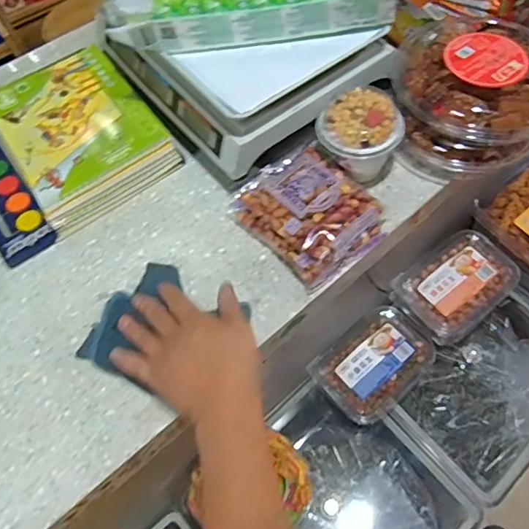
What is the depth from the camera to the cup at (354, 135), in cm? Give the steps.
Edge pixels: (328, 105), (387, 165)
Actual size across the view ≈ 9.9 cm
Size in pixels = √((387 − 328)² + (165 − 105)²) = 84 px
Focal length ≈ 520 px
Distance from the camera = focal length × actual size / size in pixels = 520 × 9.9 / 84 = 61.3 cm
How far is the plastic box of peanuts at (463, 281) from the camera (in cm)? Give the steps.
Edge pixels: (494, 244), (417, 321)
Actual size across the view ≈ 16.4 cm
Size in pixels = √((494 − 417)² + (321 − 244)²) = 109 px
Distance from the camera = focal length × actual size / size in pixels = 520 × 16.4 / 109 = 78.2 cm
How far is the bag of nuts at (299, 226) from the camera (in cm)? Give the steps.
Edge pixels: (264, 169), (360, 257)
Actual size across the view ≈ 14.5 cm
Size in pixels = √((360 − 264)² + (257 − 169)²) = 130 px
Distance from the camera = focal length × actual size / size in pixels = 520 × 14.5 / 130 = 58.0 cm
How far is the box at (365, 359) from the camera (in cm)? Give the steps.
Edge pixels: (332, 403), (416, 325)
Actual size across the view ≈ 16.8 cm
Size in pixels = √((416 − 332)² + (403 − 325)²) = 115 px
Distance from the camera = focal length × actual size / size in pixels = 520 × 16.8 / 115 = 76.0 cm
